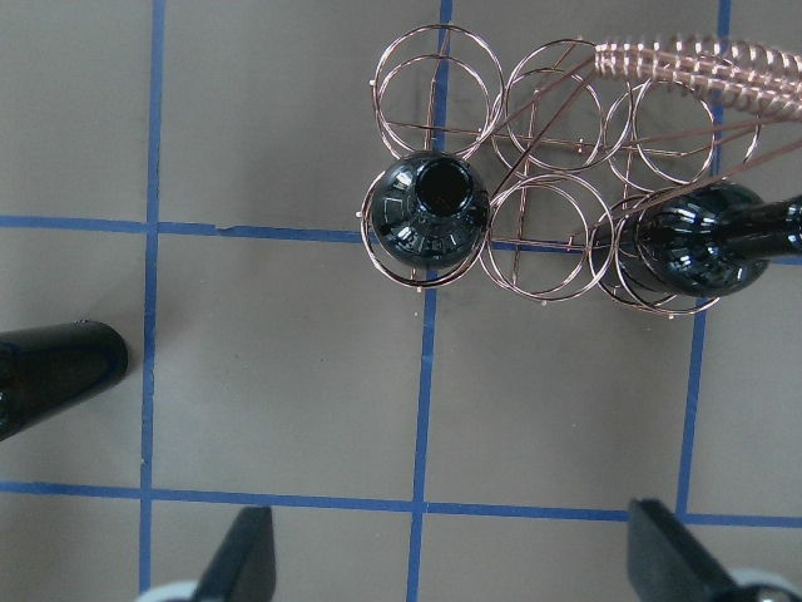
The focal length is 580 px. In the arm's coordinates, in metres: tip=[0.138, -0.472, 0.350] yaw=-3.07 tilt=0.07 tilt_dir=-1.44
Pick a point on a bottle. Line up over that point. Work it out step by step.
Bottle: at (430, 206)
Where the gripper would land: (420, 356)
Offset right in the picture ~ 0.001 m
Offset up in the picture ~ 0.097 m
Picture right, in the arm's axes = (cos(yaw), sin(yaw)) = (cos(-3.07), sin(-3.07)) = (-0.997, -0.072)
Picture up, in the arm's axes = (-sin(yaw), cos(yaw)) = (0.072, -0.997)
Move = offset right * picture right + offset up * picture up = 0.001 * (-0.997, -0.072) + 0.097 * (0.072, -0.997) = (0.006, -0.097) m
Target = tip + move = (0.138, -0.472) + (0.006, -0.097) = (0.144, -0.569) m
Distance to move = sqrt(0.006**2 + (-0.097)**2) = 0.097 m
Lined up to begin with (within 0.02 m)? 0.097 >= 0.02, so no
